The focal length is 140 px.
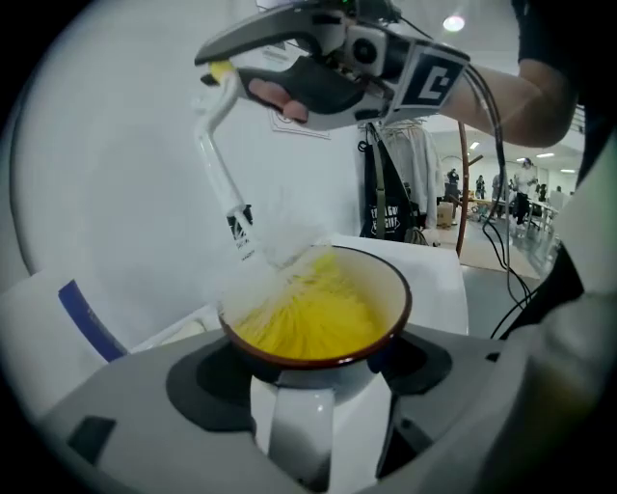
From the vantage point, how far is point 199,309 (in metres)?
0.258

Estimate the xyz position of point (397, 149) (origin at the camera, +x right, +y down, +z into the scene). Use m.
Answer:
(0.678, -0.778, 0.902)

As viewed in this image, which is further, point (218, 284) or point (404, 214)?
point (404, 214)

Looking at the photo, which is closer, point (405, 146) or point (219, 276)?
point (219, 276)

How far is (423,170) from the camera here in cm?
84.2

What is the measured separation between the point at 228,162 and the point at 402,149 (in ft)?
3.997

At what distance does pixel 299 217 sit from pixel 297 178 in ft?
0.398

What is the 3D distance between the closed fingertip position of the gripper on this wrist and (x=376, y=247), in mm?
366

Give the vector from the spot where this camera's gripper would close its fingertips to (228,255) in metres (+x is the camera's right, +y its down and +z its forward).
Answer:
(-0.199, -0.038, 0.204)

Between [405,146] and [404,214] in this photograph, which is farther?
[405,146]

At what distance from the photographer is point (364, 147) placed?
21.11 inches

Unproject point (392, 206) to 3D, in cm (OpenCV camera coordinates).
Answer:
(33.7, -17.1, 53.8)

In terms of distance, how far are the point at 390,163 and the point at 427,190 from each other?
2.213ft

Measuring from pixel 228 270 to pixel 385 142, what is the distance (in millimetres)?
748

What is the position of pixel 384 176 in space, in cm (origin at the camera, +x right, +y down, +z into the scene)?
(30.4, -30.0, 52.7)

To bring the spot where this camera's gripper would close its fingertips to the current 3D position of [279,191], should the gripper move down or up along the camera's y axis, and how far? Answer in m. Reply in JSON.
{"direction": "up", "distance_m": 0.211}

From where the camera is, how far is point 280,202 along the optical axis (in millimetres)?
386

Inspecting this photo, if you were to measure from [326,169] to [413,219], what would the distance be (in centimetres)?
40.7

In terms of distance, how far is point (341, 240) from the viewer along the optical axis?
1.622 ft

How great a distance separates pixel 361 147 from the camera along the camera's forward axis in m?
0.537

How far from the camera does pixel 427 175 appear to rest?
2.747 feet

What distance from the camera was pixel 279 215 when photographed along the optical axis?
0.391 meters

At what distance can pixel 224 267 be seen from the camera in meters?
0.309

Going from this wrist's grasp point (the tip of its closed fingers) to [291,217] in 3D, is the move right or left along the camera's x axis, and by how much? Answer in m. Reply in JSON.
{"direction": "left", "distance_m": 0.064}

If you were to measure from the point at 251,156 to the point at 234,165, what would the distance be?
0.050m

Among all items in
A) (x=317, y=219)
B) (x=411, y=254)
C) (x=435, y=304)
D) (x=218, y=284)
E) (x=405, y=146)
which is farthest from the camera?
(x=405, y=146)

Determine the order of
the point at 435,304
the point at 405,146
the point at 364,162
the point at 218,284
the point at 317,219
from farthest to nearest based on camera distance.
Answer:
the point at 405,146, the point at 364,162, the point at 317,219, the point at 218,284, the point at 435,304
